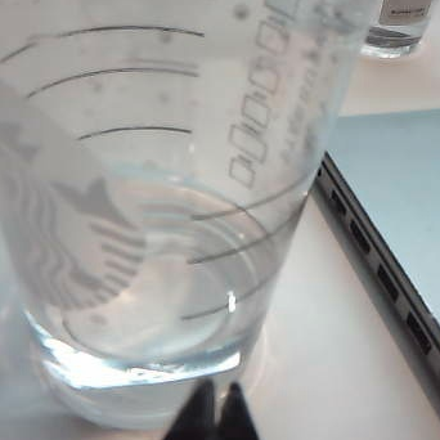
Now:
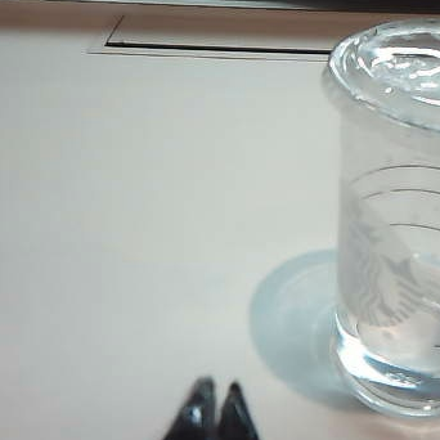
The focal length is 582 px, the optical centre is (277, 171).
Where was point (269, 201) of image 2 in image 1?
out of view
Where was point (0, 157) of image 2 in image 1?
out of view
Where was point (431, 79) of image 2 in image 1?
out of view
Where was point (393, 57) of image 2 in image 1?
out of view
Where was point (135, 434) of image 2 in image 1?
out of view
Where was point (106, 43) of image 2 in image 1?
out of view
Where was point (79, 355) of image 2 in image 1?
out of view
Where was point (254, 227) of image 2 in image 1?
out of view
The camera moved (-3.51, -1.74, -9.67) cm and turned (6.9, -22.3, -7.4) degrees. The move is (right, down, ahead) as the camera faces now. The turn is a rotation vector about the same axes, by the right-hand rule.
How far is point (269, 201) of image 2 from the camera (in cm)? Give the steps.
Same point in image 1: out of view, so can't triangulate
Depth ~ 37.8 cm
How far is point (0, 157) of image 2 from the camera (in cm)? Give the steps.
Same point in image 1: out of view, so can't triangulate
Depth ~ 40.9 cm
